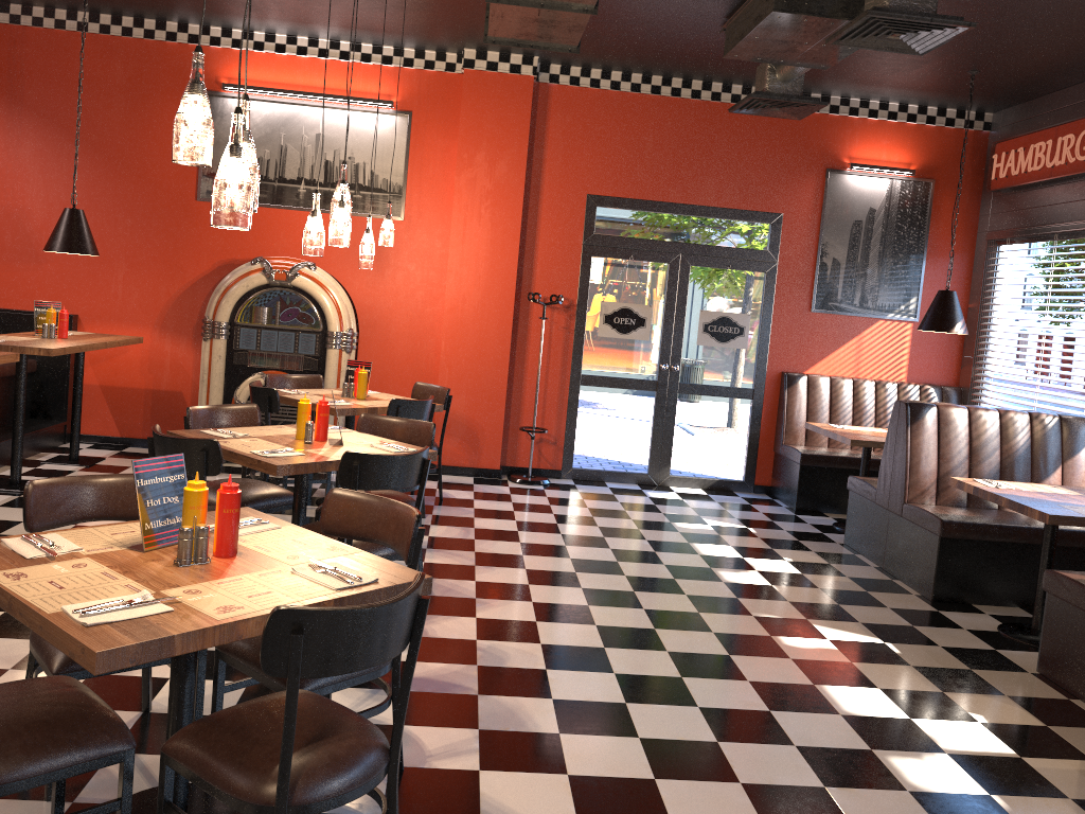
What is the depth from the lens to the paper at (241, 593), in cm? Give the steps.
Opposite edges: (164, 592), (338, 595)
Real size across the line of sight ~ 44.8 cm
Size in the image = sqrt((338 - 164)**2 + (595 - 592)**2) = 174 px
Focal length ~ 940 px
Distance = focal length * real size / size in the image = 940 * 44.8 / 174 = 242.0 cm
